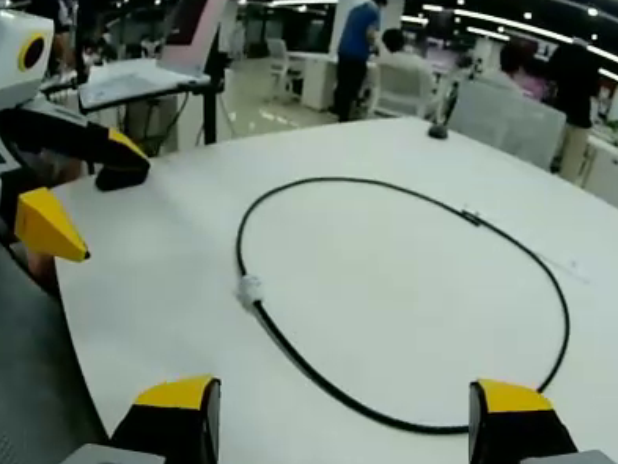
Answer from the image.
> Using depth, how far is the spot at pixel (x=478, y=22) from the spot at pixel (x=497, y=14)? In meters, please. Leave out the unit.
0.4
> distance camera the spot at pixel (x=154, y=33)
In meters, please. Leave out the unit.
4.4
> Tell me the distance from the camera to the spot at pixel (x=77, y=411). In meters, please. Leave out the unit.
0.2
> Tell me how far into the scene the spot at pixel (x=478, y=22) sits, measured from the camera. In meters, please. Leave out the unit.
4.3
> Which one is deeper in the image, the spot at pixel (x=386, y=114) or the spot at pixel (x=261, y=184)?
spot at pixel (x=386, y=114)
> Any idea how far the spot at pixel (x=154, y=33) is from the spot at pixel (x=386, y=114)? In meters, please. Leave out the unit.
4.2
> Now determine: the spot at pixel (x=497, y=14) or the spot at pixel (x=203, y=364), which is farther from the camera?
spot at pixel (x=497, y=14)
